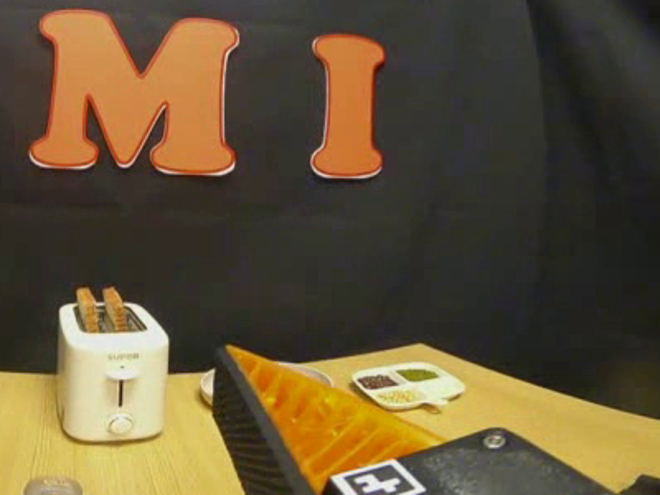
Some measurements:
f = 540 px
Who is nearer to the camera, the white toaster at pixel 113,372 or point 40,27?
The white toaster at pixel 113,372.
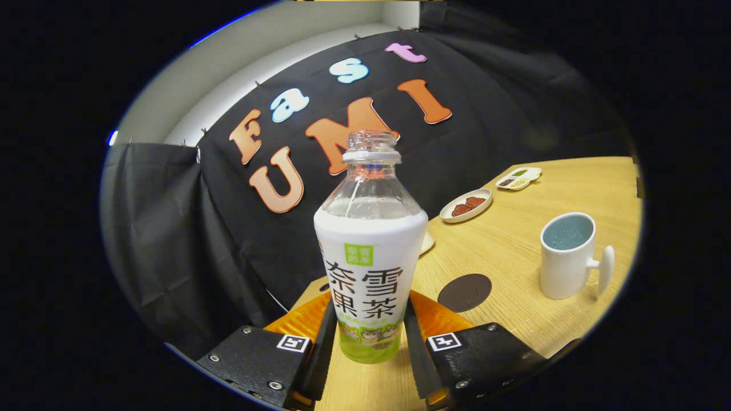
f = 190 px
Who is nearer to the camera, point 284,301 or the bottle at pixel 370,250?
The bottle at pixel 370,250.
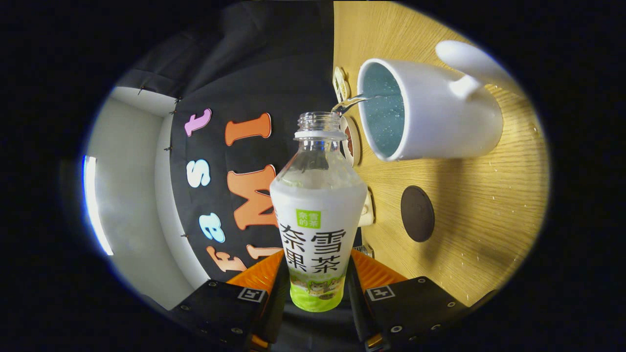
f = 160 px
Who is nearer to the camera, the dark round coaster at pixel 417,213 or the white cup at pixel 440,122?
The white cup.
